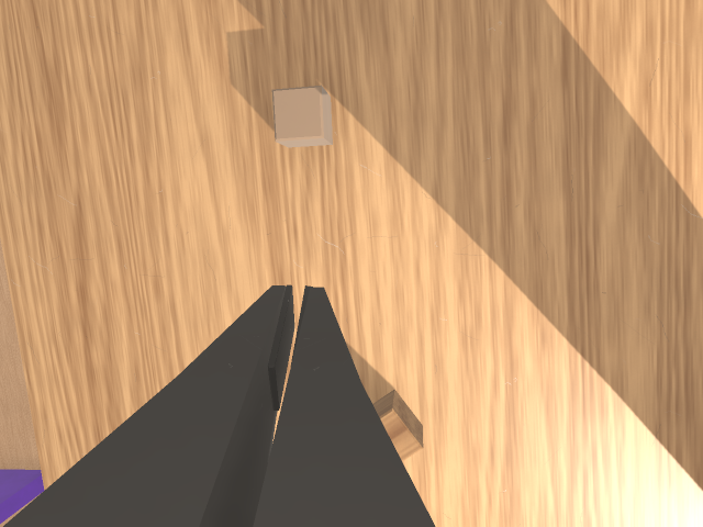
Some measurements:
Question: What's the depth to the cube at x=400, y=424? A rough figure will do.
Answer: approximately 0.27 m

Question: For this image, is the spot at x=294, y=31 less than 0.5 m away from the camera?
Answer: yes

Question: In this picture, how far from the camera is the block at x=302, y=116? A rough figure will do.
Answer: approximately 0.26 m

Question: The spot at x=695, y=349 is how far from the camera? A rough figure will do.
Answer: approximately 0.27 m

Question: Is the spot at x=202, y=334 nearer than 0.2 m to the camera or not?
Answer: no

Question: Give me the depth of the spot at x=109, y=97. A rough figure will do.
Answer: approximately 0.31 m

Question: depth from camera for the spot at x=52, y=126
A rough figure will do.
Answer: approximately 0.32 m

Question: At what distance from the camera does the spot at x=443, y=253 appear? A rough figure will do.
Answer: approximately 0.29 m

